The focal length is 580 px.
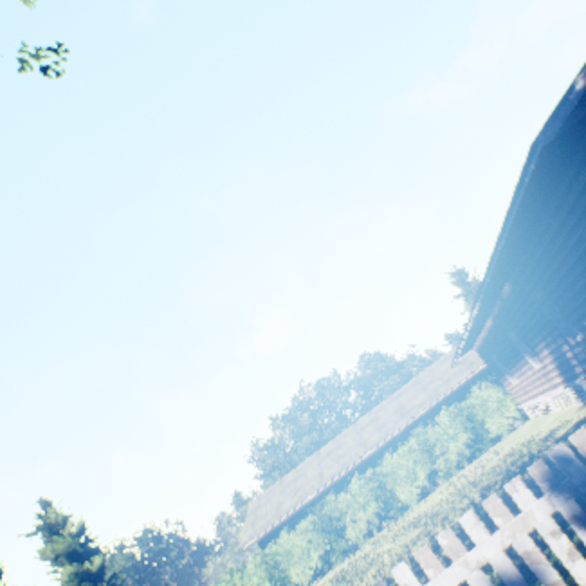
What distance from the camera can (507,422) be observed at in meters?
27.1

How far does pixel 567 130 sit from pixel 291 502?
89.7ft

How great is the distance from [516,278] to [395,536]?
1100cm

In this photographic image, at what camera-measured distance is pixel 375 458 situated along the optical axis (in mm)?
31379

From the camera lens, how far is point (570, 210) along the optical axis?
10688 mm

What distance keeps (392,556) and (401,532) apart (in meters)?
3.89

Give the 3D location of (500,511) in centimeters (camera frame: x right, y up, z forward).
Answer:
(140, -147, 368)

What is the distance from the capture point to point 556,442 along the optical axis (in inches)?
579

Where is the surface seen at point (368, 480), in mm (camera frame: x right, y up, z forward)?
(4040, -9804, 29073)

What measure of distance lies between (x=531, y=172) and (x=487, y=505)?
6.11 metres

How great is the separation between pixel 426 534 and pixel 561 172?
34.0ft

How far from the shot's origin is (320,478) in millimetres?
31631

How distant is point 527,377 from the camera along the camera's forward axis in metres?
21.5

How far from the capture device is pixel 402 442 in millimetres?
31281

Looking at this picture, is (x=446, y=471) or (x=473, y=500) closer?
(x=473, y=500)

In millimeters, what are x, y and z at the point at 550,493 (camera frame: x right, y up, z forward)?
(1707, -1325, 3607)

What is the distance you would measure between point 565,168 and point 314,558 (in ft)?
77.0

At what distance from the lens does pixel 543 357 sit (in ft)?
59.3

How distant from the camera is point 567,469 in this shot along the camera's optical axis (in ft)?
11.7
